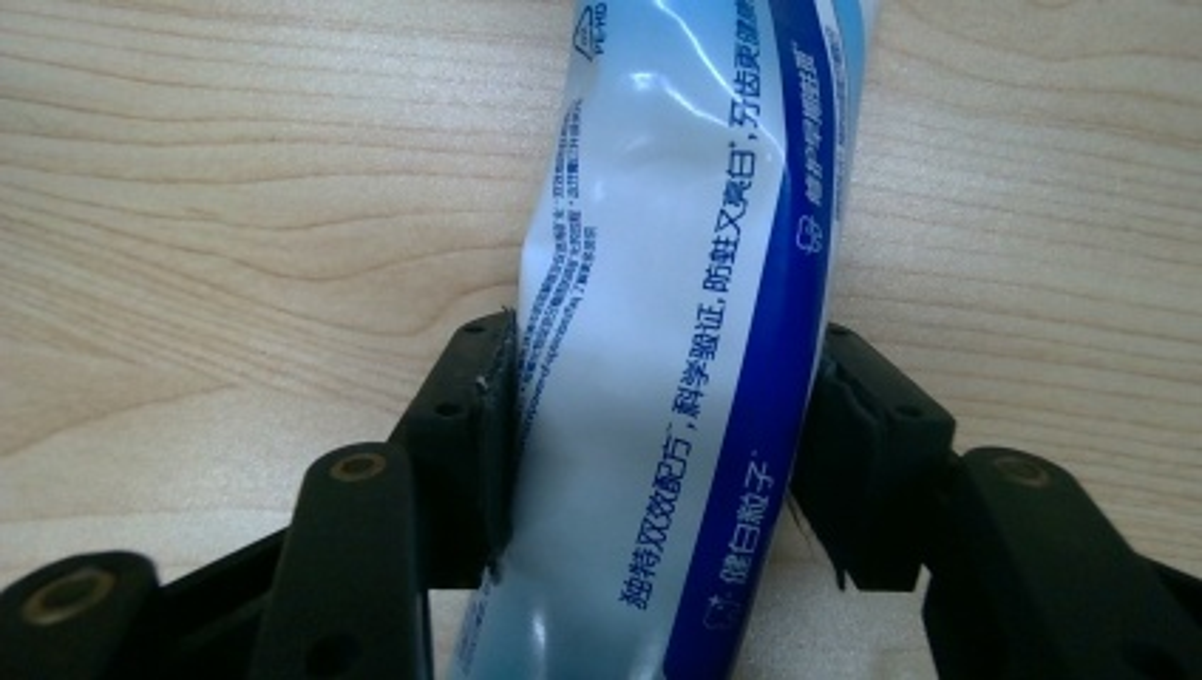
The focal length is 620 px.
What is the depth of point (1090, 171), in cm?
10.7
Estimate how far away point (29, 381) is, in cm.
11.5
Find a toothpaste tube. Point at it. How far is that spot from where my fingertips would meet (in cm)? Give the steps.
Where the fingertips would meet: pixel (648, 375), depth: about 11.2 cm
Toothpaste tube: pixel (681, 236), depth: about 7.2 cm
Forward = object depth - fingertip depth = 7.2 - 11.2 = -4.0 cm
Right of the fingertips: about 0.1 cm
Down from the fingertips: about -1.9 cm
Distance = sqrt(forward^2 + right^2 + down^2) = sqrt((-4.0)^2 + 0.1^2 + (-1.9)^2) = 4.4 cm
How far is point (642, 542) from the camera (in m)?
0.072
